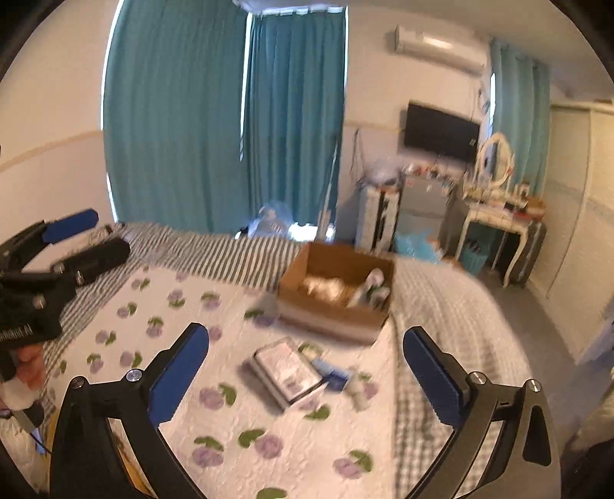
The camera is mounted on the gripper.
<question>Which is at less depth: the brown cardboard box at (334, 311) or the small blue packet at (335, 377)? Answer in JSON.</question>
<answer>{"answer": "small blue packet"}</answer>
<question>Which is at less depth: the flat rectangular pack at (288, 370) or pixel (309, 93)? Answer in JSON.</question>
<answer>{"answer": "flat rectangular pack at (288, 370)"}</answer>
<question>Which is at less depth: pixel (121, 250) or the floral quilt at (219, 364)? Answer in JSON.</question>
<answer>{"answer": "pixel (121, 250)"}</answer>
